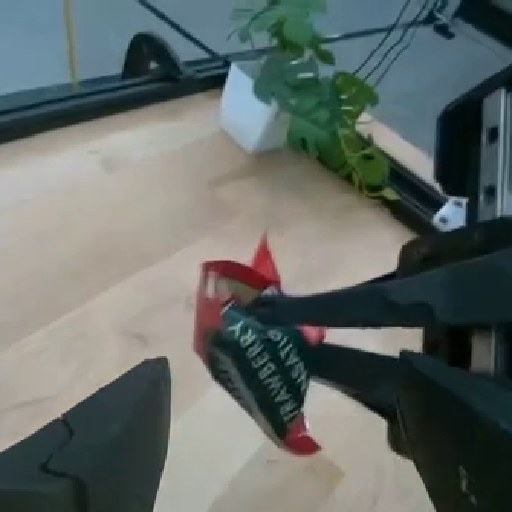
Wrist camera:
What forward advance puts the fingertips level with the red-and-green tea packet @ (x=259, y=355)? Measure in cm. 1.4
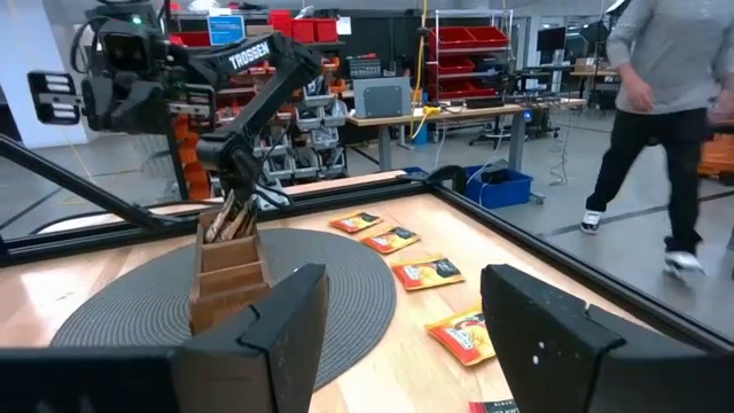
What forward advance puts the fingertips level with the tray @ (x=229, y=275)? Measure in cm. 25.8
